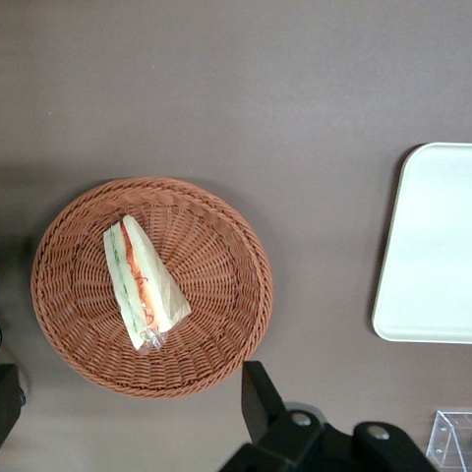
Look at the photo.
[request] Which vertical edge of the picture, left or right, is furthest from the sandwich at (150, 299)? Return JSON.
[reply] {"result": "right"}
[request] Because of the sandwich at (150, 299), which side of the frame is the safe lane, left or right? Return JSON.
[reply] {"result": "right"}
